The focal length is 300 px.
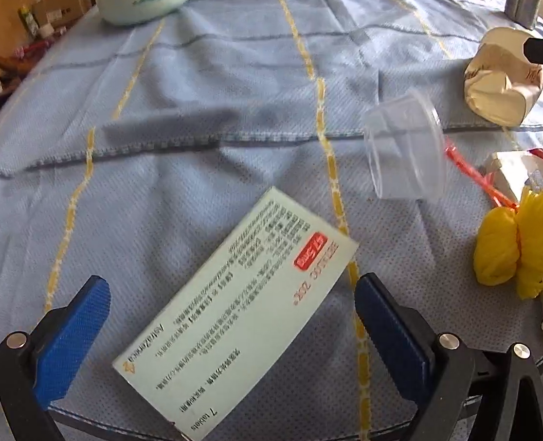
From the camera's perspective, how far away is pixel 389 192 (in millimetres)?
136

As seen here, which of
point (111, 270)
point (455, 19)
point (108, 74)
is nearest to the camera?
point (111, 270)

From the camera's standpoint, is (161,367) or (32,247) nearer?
(161,367)

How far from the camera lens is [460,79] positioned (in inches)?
7.75

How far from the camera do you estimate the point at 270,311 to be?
12.0cm

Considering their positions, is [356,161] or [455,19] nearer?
[356,161]

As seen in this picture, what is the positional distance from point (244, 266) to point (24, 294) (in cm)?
13.0

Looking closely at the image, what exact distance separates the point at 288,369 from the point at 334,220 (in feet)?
0.24

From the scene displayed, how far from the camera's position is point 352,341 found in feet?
0.38

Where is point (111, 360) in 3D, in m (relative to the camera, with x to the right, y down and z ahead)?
(-0.070, 0.066, 0.112)

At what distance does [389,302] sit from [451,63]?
226mm

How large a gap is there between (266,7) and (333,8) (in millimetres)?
80

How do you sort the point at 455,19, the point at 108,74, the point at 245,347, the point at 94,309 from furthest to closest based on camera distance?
the point at 455,19 → the point at 108,74 → the point at 245,347 → the point at 94,309

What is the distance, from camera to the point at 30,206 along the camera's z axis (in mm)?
156

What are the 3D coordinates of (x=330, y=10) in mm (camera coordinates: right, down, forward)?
(75, -233, 275)

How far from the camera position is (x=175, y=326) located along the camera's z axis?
116mm

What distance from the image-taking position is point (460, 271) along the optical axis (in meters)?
0.13

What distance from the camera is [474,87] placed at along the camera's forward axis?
172 millimetres

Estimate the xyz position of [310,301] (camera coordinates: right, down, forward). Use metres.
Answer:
(0.017, 0.034, 0.123)

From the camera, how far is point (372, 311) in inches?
3.90

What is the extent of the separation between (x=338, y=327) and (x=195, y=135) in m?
0.13

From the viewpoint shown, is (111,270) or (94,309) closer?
(94,309)

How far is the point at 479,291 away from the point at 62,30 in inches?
86.82
